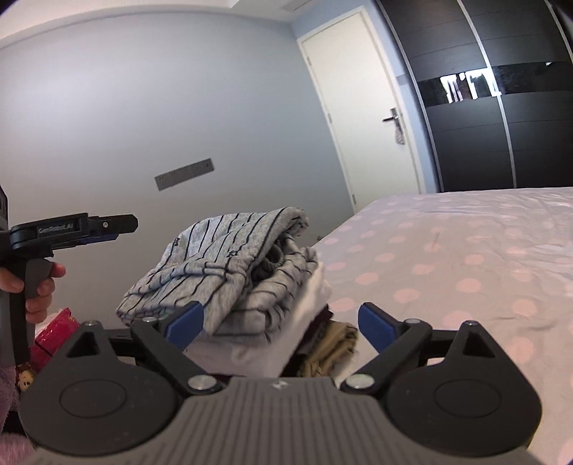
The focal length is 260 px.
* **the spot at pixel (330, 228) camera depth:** 2.58 meters
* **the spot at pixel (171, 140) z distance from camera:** 1.52 meters
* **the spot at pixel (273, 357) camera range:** 0.29 meters
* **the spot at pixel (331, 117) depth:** 2.53 meters
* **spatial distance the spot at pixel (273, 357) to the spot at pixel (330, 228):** 2.35 meters
